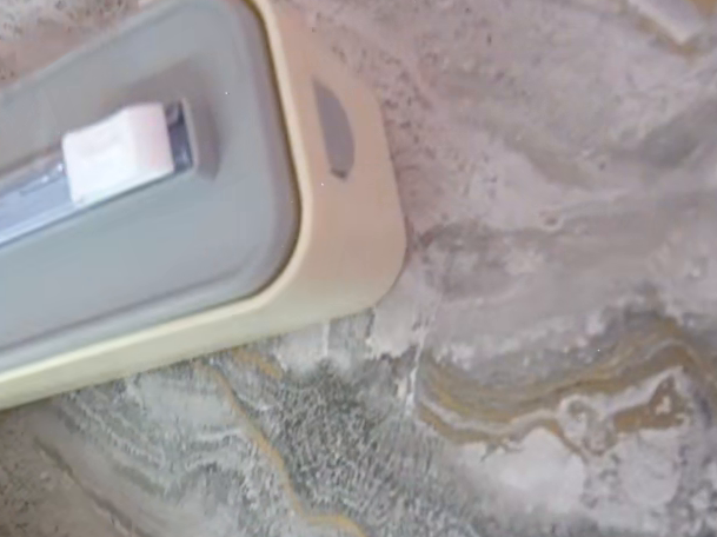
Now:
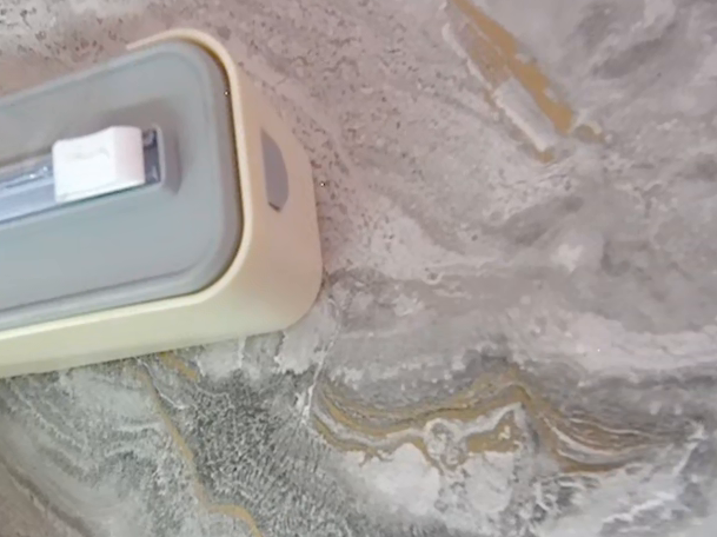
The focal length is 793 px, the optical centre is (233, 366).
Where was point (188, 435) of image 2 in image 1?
[276, 439]
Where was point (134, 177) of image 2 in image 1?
[160, 166]
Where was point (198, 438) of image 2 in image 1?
[287, 442]
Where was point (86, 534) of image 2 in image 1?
out of view
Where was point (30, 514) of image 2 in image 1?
out of view
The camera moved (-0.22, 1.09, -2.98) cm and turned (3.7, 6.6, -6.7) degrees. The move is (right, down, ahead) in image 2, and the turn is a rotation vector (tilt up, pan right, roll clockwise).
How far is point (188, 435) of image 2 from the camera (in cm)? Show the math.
Same point in image 1: (276, 439)
Lens distortion: small
Corrected for the turn = (276, 439) rotated by (-3.7, -6.6, 6.7) degrees = (173, 490)
Parallax in y = 490 − 435 = 55 px
Pixels from centre = 490 − 366 = 124 px
Depth = (focal length × move down − pixels from centre × move ahead) ÷ parallax = (793 × 1.09 − 124 × (-2.98)) ÷ 55 = (864.37 − (-369.52)) ÷ 55 = 1233.89 ÷ 55 = 22.4 cm
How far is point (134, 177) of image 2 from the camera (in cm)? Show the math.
Same point in image 1: (160, 166)
Lens distortion: small, but non-square pixels can throw off triangulation
Depth by eye ≈ 15.3 cm
